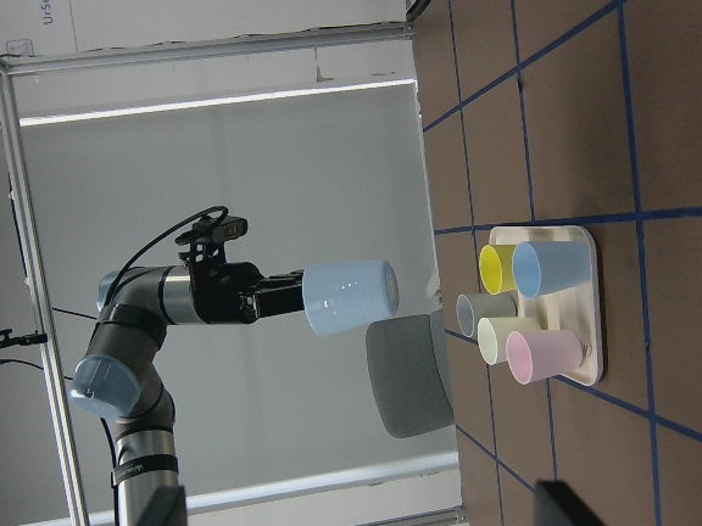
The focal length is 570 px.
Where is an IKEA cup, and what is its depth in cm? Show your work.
Location: (546, 267)
Edge pixels: (549, 241), (553, 292)
Size in the image = sqrt((553 - 549)^2 + (292 - 241)^2) = 51 px
True size: about 6.7 cm
Distance from the camera = focal length * true size / size in the image = 570 * 6.7 / 51 = 74.9 cm
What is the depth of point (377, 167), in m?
2.530
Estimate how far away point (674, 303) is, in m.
0.611
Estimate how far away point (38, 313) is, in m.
1.258
